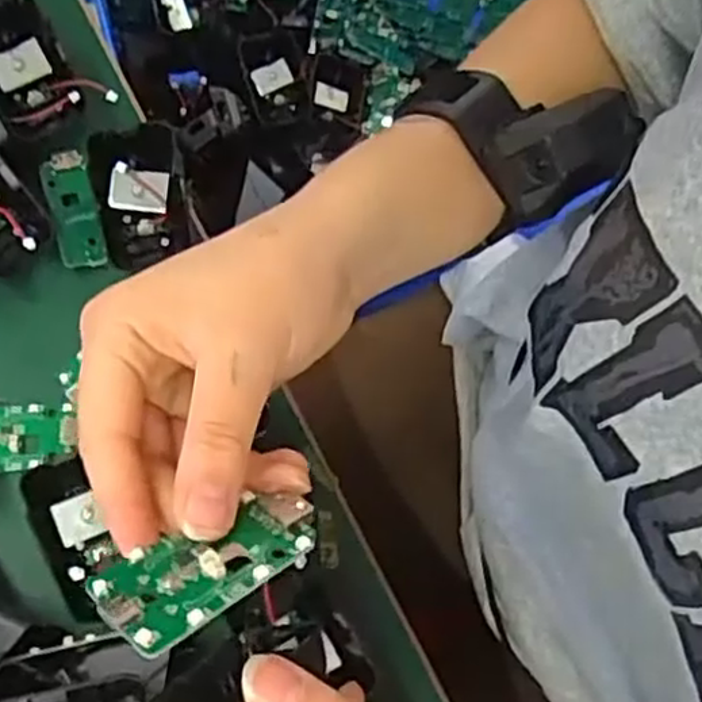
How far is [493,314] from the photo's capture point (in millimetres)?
453

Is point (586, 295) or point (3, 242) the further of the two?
point (3, 242)

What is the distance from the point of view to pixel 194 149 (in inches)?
23.57

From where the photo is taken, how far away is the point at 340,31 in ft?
2.306

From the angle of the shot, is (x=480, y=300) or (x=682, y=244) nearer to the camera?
(x=682, y=244)

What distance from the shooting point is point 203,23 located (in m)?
0.723

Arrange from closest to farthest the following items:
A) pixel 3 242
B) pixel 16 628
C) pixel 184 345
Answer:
pixel 184 345, pixel 16 628, pixel 3 242

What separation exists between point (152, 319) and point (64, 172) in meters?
0.208

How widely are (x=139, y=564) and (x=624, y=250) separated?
16.6 centimetres

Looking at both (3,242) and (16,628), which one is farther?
(3,242)

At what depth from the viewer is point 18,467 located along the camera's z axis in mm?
389

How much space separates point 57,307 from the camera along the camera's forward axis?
1.366 feet

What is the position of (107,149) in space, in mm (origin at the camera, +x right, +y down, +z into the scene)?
(-117, -96, 411)

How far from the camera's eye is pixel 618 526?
0.314 metres

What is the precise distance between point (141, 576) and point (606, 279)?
163mm

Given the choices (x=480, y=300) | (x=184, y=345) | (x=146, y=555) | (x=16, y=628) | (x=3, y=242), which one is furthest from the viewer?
(x=480, y=300)

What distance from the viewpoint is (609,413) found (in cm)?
28.0

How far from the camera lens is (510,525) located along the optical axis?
431 mm

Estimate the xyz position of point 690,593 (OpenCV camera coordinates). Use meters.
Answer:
(0.101, 0.073, 0.276)

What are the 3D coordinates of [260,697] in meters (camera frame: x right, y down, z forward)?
(-0.024, 0.091, 0.231)

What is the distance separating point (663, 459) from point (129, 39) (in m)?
0.570

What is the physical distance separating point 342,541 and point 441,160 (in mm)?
178

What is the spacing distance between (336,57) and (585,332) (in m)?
0.487
